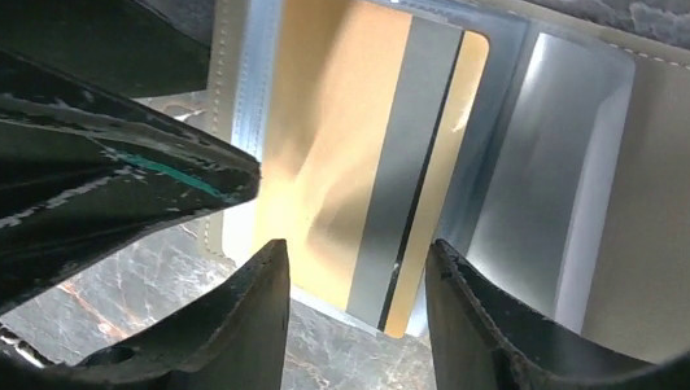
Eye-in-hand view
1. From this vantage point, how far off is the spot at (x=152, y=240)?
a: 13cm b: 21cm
b: 21cm
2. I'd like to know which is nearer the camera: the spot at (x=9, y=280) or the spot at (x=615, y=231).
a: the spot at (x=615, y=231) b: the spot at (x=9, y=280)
b: the spot at (x=9, y=280)
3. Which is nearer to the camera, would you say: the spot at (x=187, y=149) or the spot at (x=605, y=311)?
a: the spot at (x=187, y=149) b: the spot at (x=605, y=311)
a: the spot at (x=187, y=149)
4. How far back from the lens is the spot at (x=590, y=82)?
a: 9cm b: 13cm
b: 13cm
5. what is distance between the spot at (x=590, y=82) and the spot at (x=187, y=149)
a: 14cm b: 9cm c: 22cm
b: 9cm
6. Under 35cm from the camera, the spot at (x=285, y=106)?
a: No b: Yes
b: Yes
